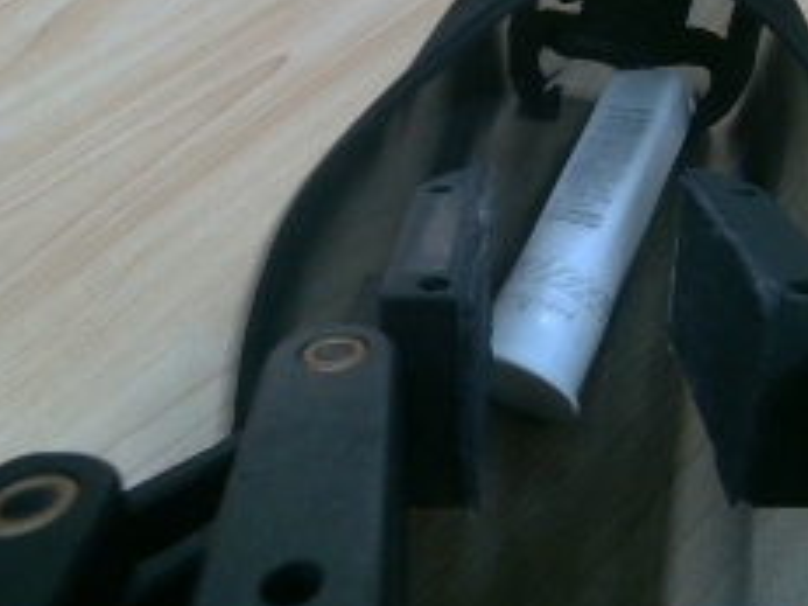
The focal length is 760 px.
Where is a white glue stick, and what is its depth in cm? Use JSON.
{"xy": [554, 306], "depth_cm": 16.0}
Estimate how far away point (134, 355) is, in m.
0.175
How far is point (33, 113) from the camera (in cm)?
21.0
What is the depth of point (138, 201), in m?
0.196
